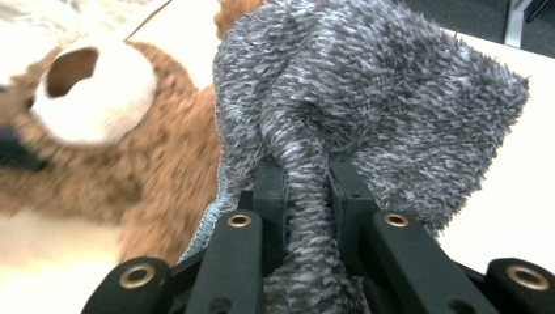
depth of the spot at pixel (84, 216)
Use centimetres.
22.2

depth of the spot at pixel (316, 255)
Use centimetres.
7.7

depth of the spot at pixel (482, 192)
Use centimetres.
25.4

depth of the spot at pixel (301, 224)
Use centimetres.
8.2

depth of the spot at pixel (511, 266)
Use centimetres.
5.9

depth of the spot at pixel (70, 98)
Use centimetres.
18.7

